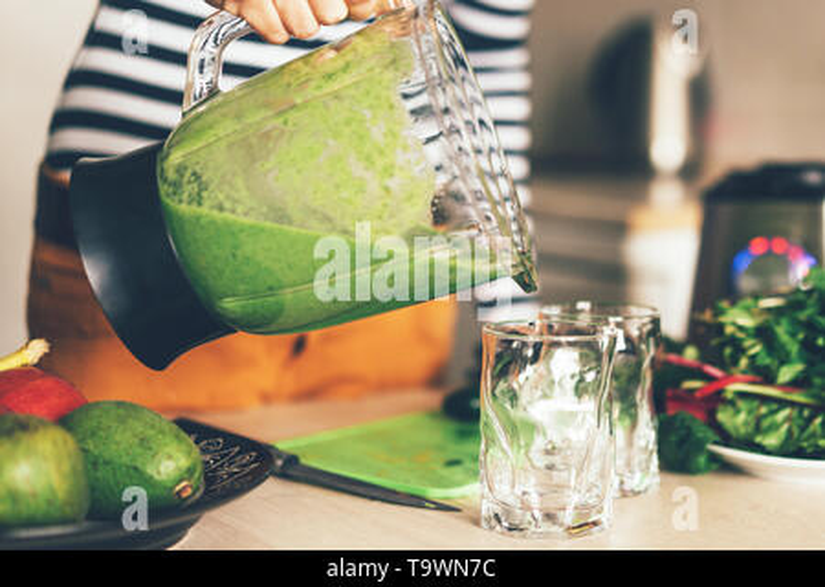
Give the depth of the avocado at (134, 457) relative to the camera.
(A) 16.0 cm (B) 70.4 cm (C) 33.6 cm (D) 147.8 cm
B
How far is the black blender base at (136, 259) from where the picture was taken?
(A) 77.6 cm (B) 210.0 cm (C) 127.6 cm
A
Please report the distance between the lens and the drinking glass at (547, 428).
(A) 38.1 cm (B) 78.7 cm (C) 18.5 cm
B
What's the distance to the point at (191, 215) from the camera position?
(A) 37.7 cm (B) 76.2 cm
B
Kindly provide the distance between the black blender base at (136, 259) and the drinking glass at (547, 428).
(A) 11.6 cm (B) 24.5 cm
B
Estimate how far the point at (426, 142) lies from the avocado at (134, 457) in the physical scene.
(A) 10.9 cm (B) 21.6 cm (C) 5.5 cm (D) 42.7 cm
B
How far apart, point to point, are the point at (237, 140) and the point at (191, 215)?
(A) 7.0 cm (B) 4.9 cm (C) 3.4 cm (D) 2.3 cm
B
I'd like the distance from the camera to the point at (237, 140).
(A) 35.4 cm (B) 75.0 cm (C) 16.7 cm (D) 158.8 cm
B
